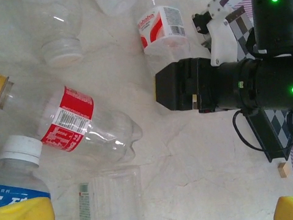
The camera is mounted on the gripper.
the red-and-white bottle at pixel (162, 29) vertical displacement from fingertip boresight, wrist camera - 0.04 m up
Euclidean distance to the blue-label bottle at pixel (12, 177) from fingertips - 0.15 m
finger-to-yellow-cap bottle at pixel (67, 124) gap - 0.15 m
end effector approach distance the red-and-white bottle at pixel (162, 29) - 0.29 m
